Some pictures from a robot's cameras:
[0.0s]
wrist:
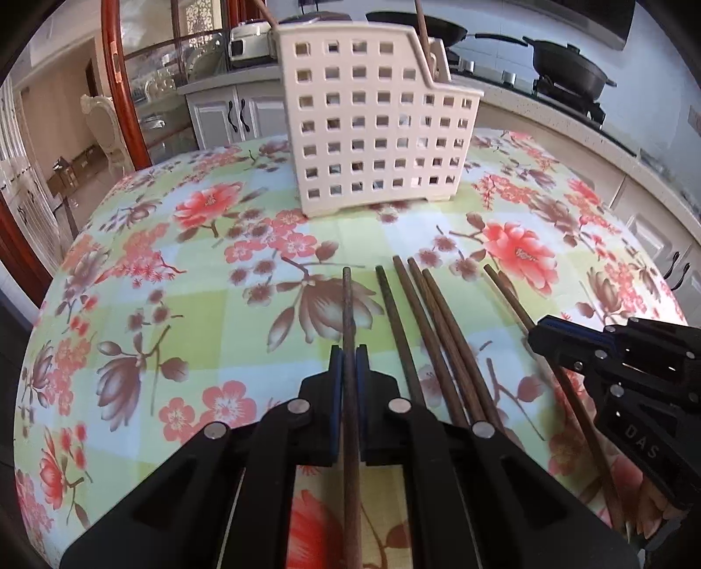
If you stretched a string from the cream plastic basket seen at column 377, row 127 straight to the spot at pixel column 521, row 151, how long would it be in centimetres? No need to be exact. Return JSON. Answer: {"answer_cm": 36}
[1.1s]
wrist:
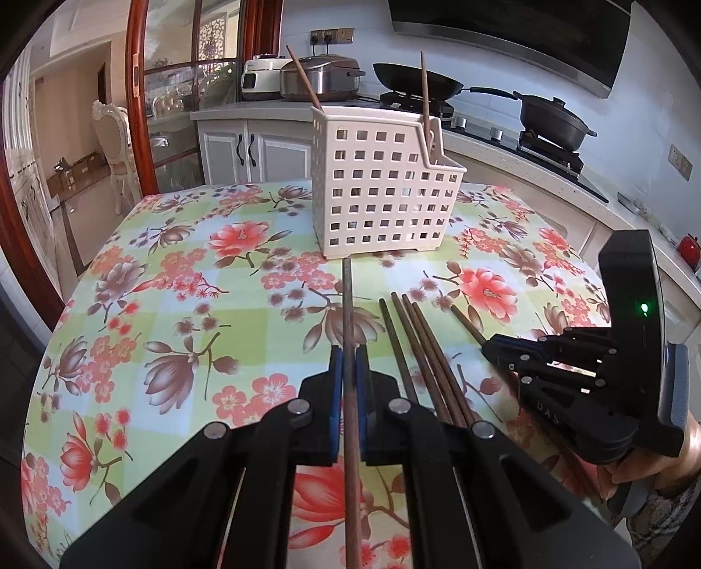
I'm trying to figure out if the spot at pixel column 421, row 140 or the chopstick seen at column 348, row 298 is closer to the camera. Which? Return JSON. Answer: {"answer": "chopstick seen at column 348, row 298"}
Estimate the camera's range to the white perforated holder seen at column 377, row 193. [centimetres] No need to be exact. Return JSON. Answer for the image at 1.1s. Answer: {"answer_cm": 24}
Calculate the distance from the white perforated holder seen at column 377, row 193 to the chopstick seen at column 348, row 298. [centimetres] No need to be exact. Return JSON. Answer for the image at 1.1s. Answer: {"answer_cm": 13}
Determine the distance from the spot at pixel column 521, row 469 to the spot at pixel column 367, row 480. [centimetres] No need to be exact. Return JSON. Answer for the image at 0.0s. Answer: {"answer_cm": 7}
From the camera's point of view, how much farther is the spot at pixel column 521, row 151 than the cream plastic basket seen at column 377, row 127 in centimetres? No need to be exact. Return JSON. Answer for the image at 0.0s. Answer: {"answer_cm": 19}
